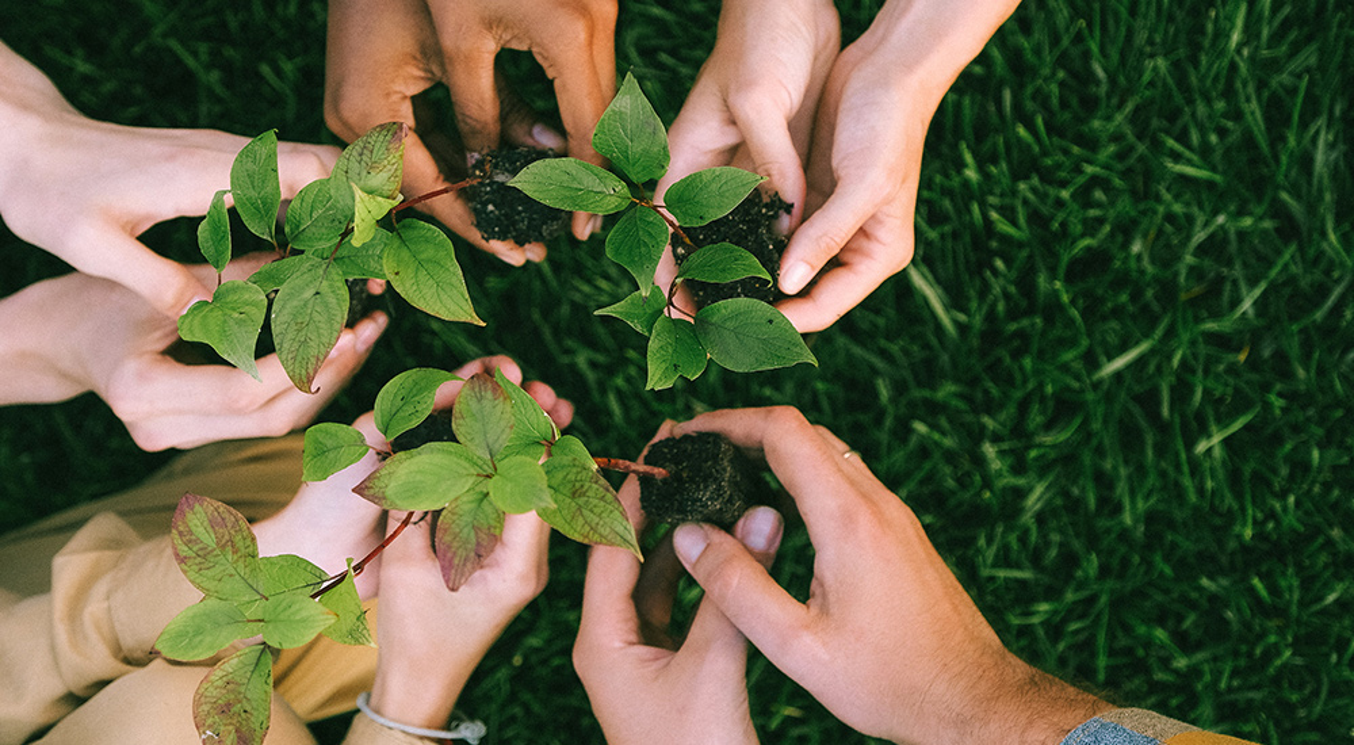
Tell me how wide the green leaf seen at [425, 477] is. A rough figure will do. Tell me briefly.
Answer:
Approximately 3 cm.
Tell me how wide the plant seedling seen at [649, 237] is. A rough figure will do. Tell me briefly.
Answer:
Approximately 10 cm.
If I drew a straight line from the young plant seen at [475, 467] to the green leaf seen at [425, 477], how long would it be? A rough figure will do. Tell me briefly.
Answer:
Best guess: 2 cm.
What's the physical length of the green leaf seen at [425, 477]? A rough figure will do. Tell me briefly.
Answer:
My estimate is 6 cm.
